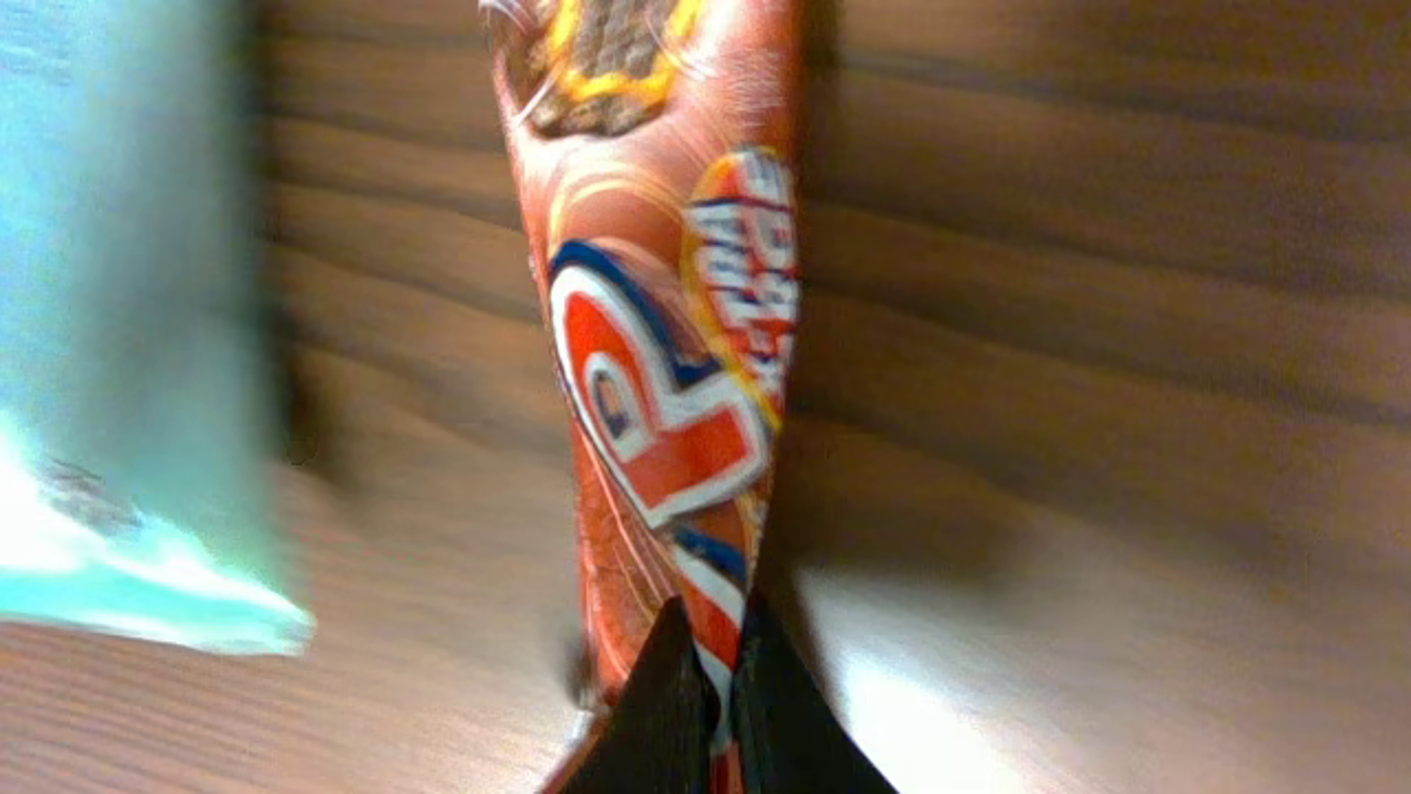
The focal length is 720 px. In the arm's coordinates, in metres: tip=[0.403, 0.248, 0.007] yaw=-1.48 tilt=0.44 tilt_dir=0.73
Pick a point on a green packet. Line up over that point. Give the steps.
Green packet: pixel (144, 554)
Where the gripper would land: (724, 614)
Error right in the picture: about -0.071 m
Error up in the picture: about 0.013 m
Picture right, in the arm's axes = (cos(yaw), sin(yaw)) = (cos(-1.48), sin(-1.48)) = (0.091, -0.996)
Picture up, in the arm's axes = (-sin(yaw), cos(yaw)) = (0.996, 0.091)
Move = error right * picture right + error up * picture up = -0.071 * (0.091, -0.996) + 0.013 * (0.996, 0.091) = (0.006, 0.072) m
Goal = tip + move = (0.403, 0.248) + (0.006, 0.072) = (0.409, 0.320) m
Distance to move = sqrt(0.006^2 + 0.072^2) = 0.072 m
Lined up to begin with (within 0.02 m)? 0.072 >= 0.02, so no
